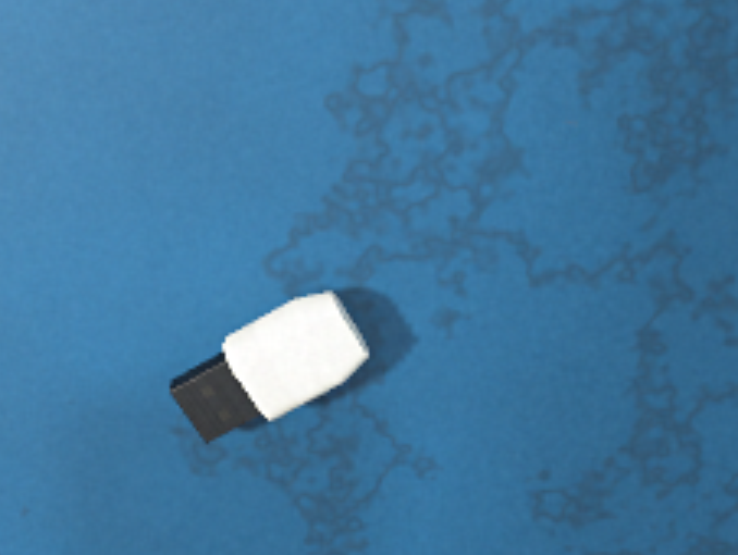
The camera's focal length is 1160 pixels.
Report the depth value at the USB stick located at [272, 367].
About 19.2 centimetres.
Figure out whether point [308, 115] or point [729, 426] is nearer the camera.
Point [308, 115].
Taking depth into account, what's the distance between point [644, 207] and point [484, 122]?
About 3.1 centimetres.
